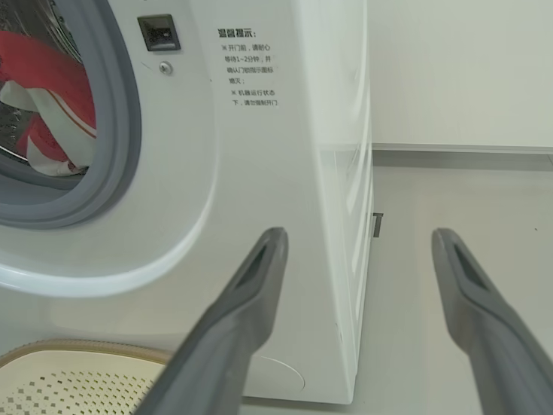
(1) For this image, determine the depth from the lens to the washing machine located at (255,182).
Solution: 25.6 centimeters
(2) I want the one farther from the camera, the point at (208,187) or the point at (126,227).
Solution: the point at (126,227)
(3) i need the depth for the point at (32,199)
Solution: 37.3 centimeters
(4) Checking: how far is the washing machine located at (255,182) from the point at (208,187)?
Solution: 4.6 centimeters
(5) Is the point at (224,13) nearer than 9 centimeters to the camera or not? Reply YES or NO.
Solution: NO
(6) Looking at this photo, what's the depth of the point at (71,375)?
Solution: 46.5 centimeters
